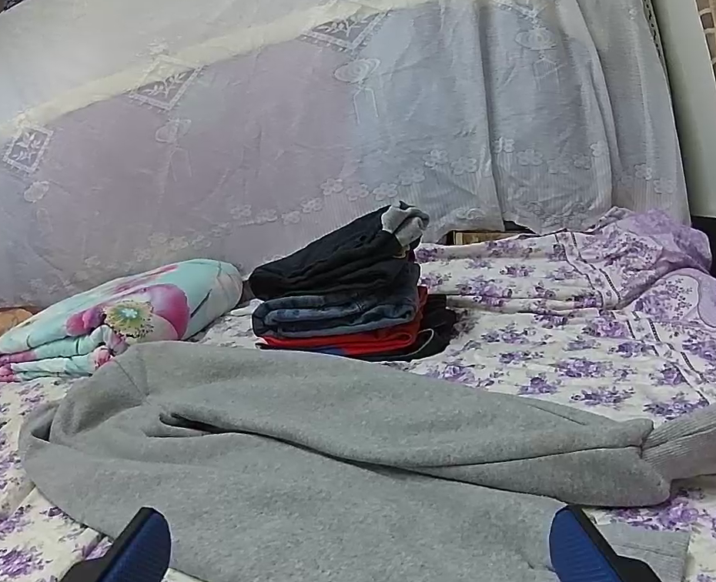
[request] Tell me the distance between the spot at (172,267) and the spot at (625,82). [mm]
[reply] 1101
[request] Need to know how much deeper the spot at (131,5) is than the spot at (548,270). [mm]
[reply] 179
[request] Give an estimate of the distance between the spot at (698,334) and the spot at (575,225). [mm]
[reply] 402
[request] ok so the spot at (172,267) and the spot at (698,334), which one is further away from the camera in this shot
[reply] spot at (172,267)
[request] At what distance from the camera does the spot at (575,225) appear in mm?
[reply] 900
